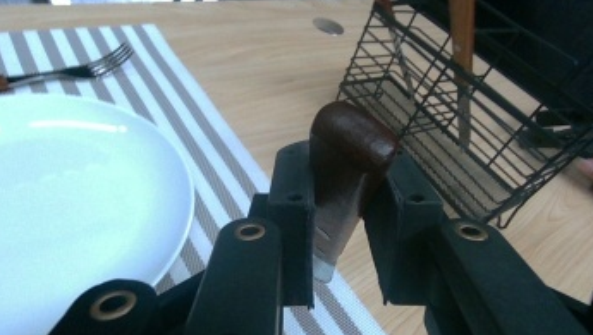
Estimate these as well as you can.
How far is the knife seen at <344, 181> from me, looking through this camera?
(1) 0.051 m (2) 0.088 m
2
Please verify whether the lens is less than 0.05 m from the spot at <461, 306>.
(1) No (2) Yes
1
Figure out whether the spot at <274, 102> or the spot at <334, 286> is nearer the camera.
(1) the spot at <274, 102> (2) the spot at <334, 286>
2
